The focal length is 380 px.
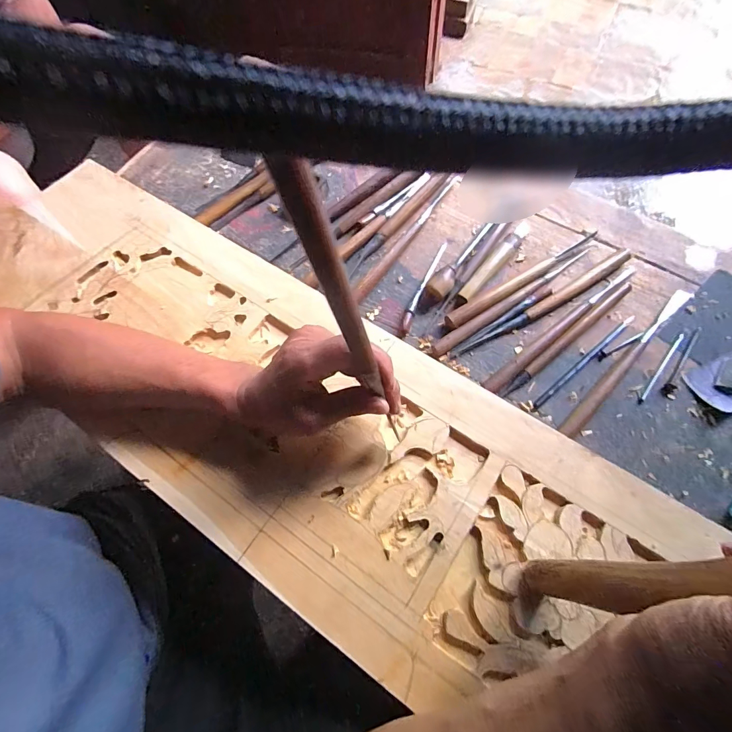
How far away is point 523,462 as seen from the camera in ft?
1.14

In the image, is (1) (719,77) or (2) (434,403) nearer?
(2) (434,403)

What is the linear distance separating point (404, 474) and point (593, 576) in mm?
159

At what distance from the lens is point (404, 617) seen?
12.31 inches

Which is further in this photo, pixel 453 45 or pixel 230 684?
pixel 453 45

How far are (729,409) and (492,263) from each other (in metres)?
0.29

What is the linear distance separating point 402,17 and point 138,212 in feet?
3.92

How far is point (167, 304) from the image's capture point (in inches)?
16.85

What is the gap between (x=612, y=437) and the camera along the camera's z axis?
407 millimetres

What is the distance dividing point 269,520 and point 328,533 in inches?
2.16

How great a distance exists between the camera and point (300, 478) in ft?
1.16

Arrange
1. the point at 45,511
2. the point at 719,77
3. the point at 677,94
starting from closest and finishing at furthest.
the point at 45,511, the point at 677,94, the point at 719,77

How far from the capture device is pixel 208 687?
38.4 cm

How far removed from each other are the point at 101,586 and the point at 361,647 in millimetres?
243

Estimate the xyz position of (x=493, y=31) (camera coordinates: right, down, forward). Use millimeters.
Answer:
(510, -1338, 1519)

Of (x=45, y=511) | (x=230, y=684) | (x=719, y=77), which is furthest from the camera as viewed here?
(x=719, y=77)

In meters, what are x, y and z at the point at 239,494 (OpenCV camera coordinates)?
(-0.117, 0.120, 0.352)

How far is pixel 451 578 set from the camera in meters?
0.32

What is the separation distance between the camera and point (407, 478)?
0.35 metres

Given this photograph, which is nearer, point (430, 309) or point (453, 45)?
point (430, 309)

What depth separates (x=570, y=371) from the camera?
1.418 feet

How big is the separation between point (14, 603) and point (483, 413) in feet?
1.29

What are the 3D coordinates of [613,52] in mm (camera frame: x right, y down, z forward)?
(983, -1242, 1505)
